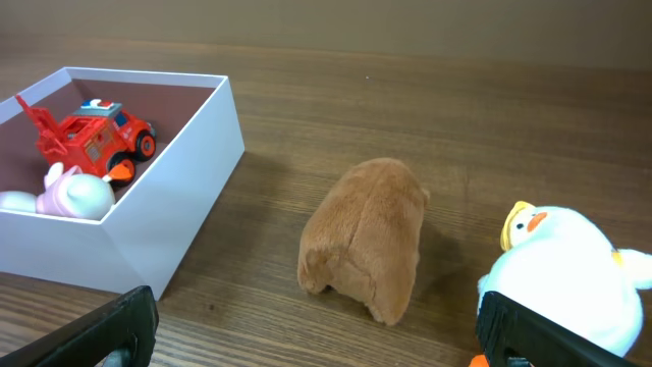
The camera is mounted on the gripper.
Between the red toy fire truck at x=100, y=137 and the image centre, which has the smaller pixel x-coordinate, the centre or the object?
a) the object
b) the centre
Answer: a
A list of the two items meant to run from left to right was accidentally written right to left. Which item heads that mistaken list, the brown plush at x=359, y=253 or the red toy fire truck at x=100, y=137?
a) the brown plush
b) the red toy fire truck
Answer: a
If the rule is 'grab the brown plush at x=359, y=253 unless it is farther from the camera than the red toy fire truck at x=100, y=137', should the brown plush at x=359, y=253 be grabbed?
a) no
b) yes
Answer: b
